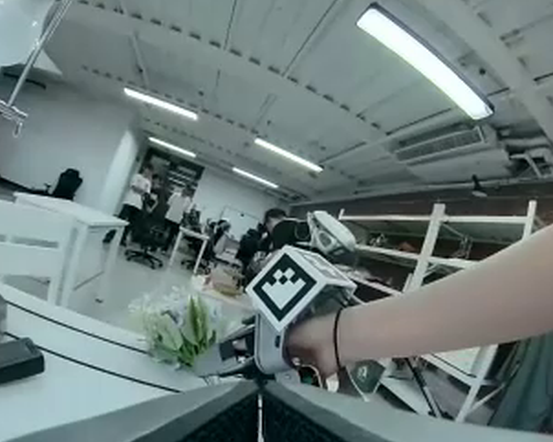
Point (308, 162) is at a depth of 4.24 metres.
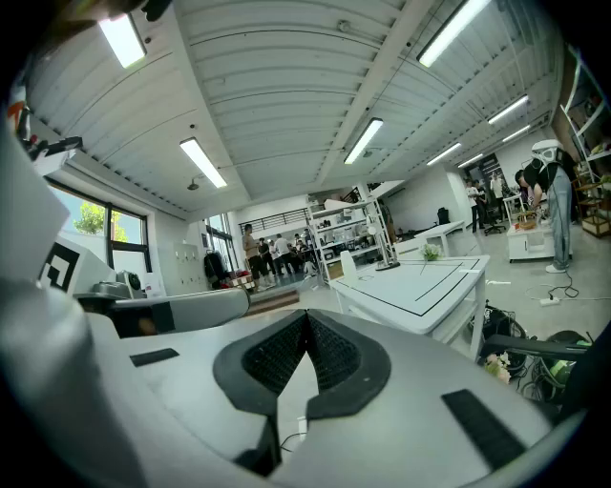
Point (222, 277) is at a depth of 3.82 metres.
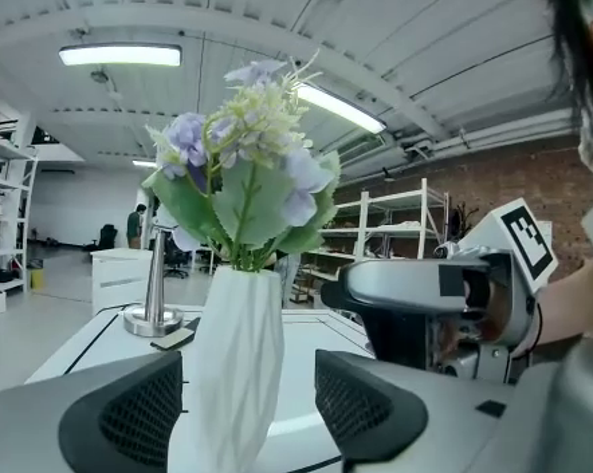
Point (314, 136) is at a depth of 3.22 metres.
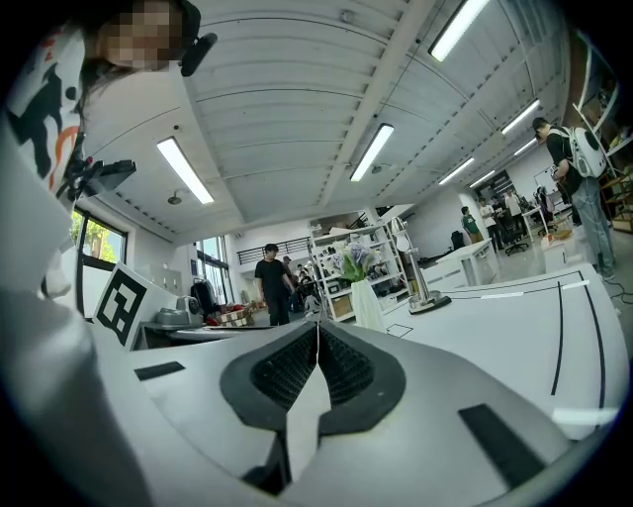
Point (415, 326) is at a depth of 0.41 metres.
